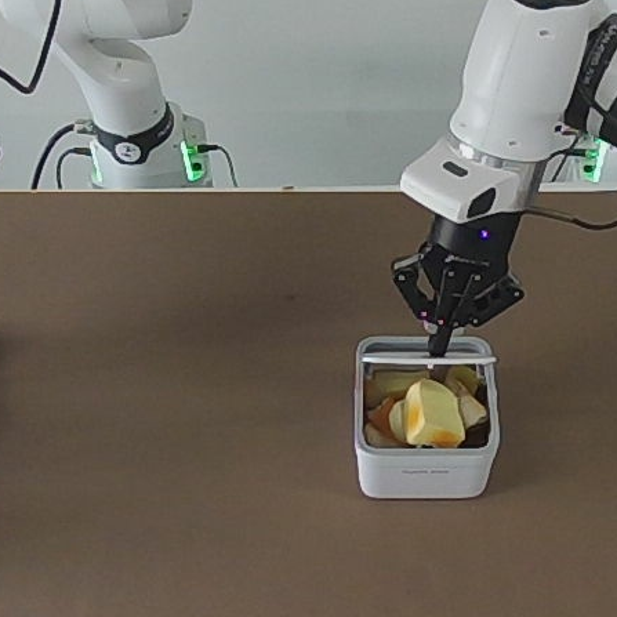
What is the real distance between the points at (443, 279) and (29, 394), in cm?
56.9
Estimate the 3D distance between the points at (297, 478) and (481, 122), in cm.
48.1
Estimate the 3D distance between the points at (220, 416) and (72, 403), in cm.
18.0
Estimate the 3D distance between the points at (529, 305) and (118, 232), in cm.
58.3
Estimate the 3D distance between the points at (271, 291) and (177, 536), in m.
0.358
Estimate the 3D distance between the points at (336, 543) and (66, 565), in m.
0.287
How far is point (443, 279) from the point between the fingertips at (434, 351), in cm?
9.9
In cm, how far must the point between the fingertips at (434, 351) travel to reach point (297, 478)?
24.8
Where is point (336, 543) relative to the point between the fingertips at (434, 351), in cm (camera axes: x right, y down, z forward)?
-10.4, 20.9, 8.6
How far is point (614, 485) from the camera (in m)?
0.972
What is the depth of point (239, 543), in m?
0.922
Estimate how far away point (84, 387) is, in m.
1.041
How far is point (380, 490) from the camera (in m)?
0.927
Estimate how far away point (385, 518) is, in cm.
94.4
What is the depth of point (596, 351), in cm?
108.6
